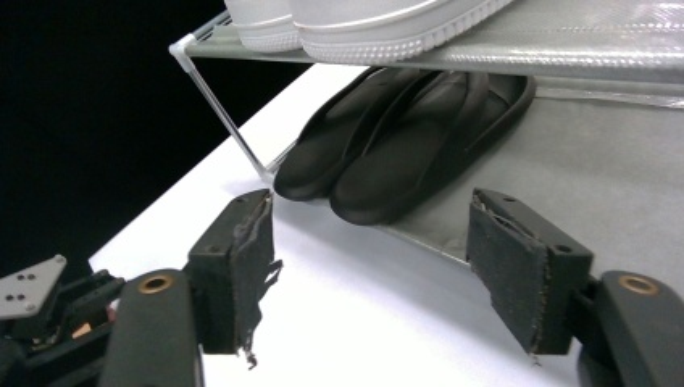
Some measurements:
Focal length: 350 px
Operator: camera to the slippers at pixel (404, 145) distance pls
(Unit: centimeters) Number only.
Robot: 35.9
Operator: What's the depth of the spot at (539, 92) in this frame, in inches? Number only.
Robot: 15.1
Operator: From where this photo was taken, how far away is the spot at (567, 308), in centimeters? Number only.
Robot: 7.2
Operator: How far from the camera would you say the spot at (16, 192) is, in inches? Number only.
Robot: 37.5
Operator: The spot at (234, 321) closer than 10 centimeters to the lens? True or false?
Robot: true
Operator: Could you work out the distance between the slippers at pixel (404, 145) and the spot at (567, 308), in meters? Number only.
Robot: 0.297
